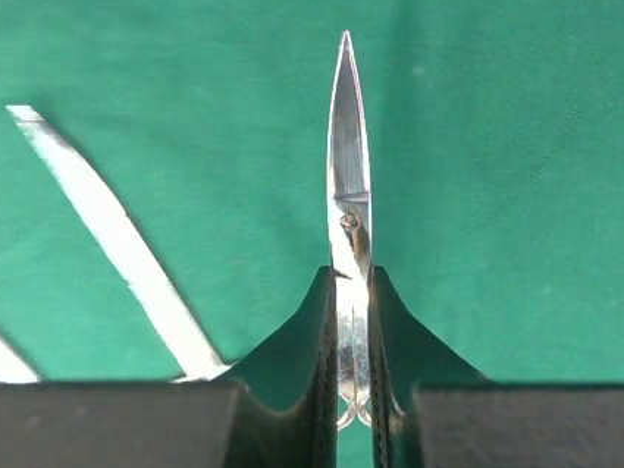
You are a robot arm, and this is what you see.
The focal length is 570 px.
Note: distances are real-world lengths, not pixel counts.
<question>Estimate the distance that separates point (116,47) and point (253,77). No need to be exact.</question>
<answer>4 centimeters</answer>
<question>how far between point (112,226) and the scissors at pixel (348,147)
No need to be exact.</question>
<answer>9 centimeters</answer>
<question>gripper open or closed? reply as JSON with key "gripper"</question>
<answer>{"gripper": "closed"}</answer>
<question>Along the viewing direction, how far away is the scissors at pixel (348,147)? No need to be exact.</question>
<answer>13 centimeters</answer>
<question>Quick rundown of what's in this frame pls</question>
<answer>A pair of shiny metal scissors sits between two dark gripper fingers, tips pointing up and away. Behind is a green cloth-like surface, with a flat silvery strip-shaped object lying at an angle on the left. Part of another pale, shiny object shows at the lower left edge.</answer>
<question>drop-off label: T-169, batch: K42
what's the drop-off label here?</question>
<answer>T-169</answer>
